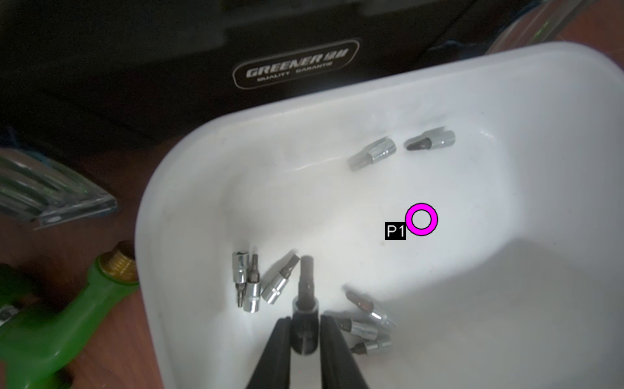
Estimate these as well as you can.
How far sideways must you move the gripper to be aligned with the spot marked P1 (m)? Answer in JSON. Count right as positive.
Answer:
{"right_m": 0.085}
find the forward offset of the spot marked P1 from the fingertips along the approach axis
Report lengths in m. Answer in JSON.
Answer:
{"result_m": 0.077}
